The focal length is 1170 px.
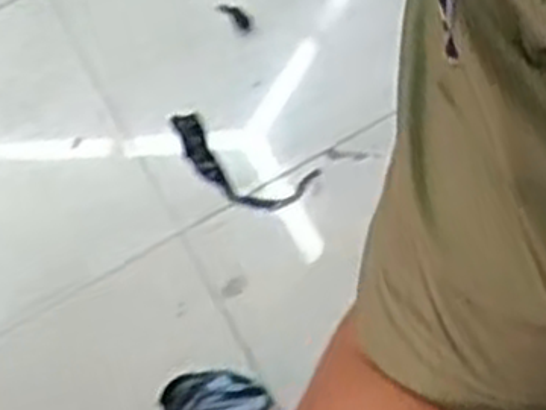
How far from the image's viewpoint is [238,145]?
2071 mm

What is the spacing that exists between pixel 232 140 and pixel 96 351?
1.436 feet

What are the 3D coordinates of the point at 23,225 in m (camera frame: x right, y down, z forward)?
(-0.457, 0.037, 2.190)

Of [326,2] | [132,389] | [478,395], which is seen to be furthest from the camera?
[326,2]

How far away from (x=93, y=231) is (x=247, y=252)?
1.154 ft

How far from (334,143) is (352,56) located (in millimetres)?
154

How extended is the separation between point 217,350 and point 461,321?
1.717 meters

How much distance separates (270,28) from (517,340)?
1937 millimetres

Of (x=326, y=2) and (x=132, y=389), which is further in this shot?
(x=326, y=2)

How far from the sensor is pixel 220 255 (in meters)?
2.005

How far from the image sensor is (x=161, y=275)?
199.4 cm

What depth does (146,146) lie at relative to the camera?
224.4 cm

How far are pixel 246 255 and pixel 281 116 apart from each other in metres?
0.246

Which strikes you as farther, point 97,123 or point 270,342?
point 97,123

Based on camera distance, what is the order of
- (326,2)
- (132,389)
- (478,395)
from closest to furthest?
1. (478,395)
2. (132,389)
3. (326,2)

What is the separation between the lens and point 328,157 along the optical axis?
6.669 feet

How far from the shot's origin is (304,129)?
2021 millimetres

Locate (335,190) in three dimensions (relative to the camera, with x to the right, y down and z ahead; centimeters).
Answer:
(10.9, -2.5, 202.2)

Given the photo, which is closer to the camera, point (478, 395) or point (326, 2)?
point (478, 395)

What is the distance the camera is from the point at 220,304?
199.9cm

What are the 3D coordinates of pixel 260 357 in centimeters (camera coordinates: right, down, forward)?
(-2.1, 25.6, 199.2)

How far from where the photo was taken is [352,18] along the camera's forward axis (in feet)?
6.637

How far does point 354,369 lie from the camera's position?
33.8 cm
